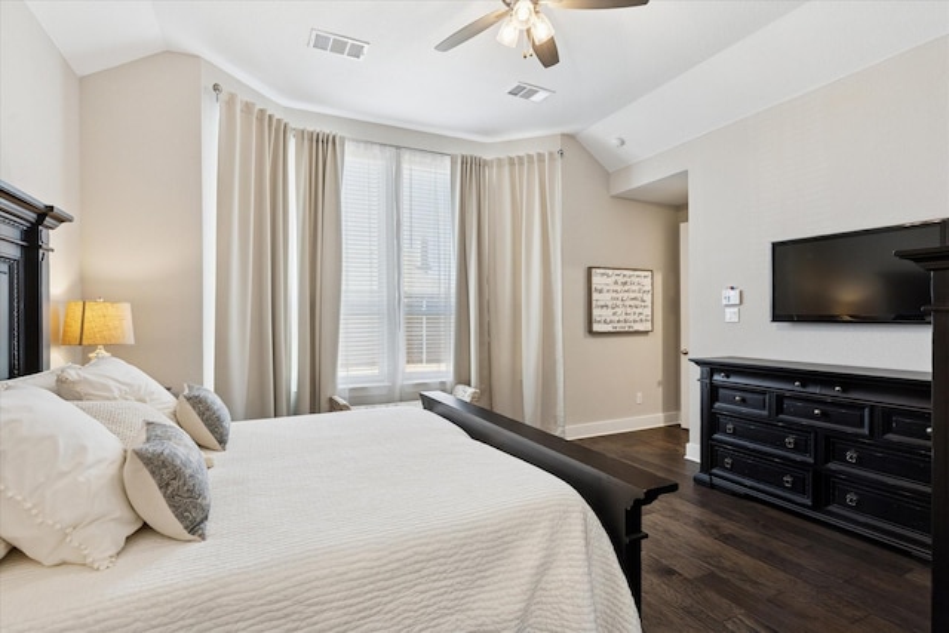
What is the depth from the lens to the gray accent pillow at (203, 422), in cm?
189.2
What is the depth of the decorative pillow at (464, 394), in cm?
391.9
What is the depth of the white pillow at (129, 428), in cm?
151.4
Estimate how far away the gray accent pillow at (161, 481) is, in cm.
114.6
